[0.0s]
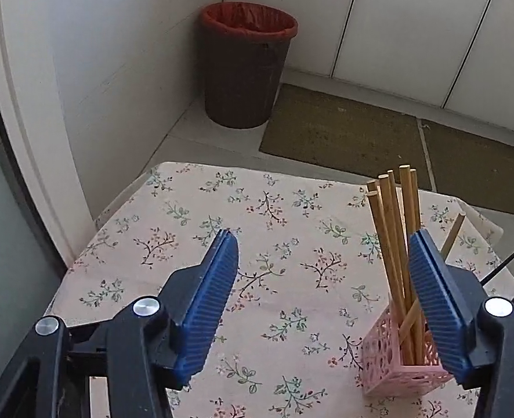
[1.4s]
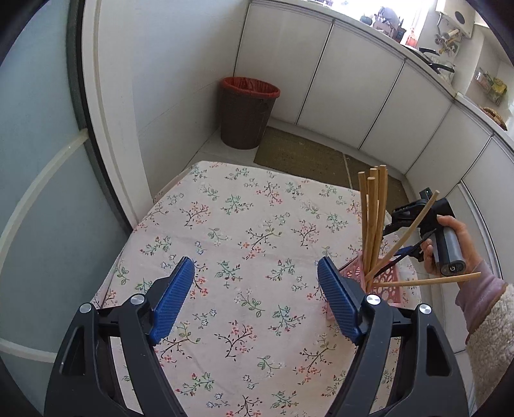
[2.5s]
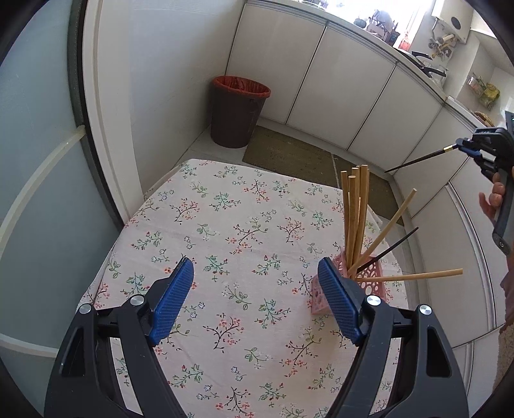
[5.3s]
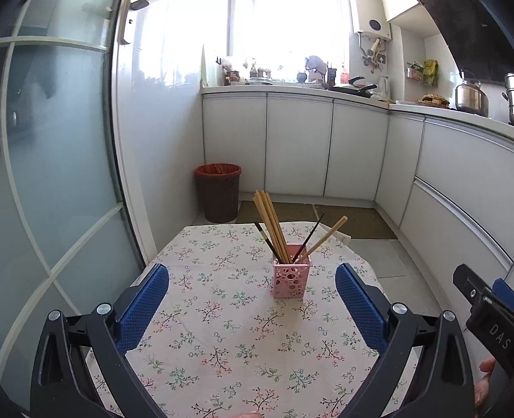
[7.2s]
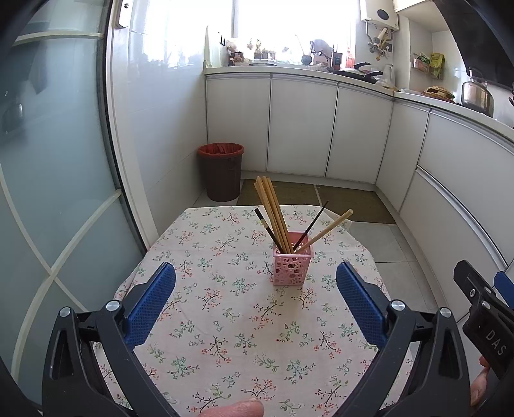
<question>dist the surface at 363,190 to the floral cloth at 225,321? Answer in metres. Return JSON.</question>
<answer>{"result_m": 1.364}</answer>
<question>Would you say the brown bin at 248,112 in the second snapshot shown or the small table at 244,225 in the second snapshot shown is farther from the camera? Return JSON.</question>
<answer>{"result": "brown bin"}</answer>
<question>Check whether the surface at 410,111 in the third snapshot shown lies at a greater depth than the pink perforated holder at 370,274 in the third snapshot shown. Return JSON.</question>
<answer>{"result": true}</answer>
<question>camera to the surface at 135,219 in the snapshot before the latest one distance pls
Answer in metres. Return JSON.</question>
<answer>{"result_m": 0.459}</answer>
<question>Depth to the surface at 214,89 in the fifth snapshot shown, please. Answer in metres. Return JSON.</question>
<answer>{"result_m": 1.030}</answer>
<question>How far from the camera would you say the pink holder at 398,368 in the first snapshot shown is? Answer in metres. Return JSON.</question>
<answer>{"result_m": 0.249}</answer>
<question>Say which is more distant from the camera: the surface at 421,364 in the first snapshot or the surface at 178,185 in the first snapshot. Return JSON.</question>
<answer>{"result": "surface at 178,185 in the first snapshot"}</answer>
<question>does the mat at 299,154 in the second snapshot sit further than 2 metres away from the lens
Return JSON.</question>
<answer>{"result": false}</answer>
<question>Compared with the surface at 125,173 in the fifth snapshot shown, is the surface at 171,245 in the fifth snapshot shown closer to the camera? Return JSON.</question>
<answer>{"result": false}</answer>
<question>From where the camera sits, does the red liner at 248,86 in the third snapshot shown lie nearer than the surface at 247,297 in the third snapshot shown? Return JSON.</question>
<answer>{"result": false}</answer>
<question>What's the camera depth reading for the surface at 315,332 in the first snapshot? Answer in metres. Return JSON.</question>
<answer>{"result_m": 0.367}</answer>
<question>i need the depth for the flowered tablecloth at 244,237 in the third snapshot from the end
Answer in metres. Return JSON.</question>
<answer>{"result_m": 0.339}</answer>
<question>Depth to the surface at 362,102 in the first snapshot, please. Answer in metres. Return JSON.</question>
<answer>{"result_m": 1.161}</answer>
